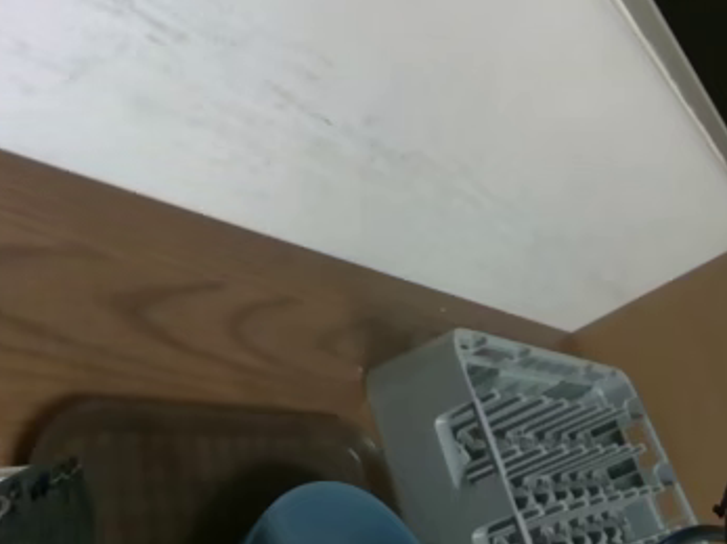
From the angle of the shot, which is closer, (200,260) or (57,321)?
(57,321)

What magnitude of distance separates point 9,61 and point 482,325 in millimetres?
668

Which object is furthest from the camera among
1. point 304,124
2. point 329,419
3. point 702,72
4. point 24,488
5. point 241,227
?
point 702,72

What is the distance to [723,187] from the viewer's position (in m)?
0.853

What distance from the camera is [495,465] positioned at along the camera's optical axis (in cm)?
54.5

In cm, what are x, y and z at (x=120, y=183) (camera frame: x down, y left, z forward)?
(-6.7, 18.2, 52.5)

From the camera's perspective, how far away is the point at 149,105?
0.465m

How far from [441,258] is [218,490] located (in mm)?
416

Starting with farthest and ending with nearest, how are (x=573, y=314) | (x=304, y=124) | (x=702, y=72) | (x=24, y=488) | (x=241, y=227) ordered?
(x=573, y=314) > (x=702, y=72) > (x=241, y=227) > (x=304, y=124) > (x=24, y=488)

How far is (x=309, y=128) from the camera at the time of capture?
531 mm

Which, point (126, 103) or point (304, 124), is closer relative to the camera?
point (126, 103)

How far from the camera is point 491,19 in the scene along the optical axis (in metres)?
0.484

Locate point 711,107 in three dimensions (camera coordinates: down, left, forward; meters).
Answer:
(-0.184, -0.390, 0.730)

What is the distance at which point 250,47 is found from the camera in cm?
44.6

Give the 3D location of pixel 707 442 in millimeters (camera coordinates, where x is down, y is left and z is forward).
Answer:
(264, -531, 1019)

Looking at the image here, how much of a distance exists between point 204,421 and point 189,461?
0.107 feet

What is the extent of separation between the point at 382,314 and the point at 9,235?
0.387 metres

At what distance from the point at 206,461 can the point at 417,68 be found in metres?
0.317

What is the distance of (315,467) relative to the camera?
53.3 centimetres

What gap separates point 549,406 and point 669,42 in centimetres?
42.7

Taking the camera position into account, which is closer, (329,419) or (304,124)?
(304,124)

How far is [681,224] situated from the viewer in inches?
36.33

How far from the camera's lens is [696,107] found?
0.692 m
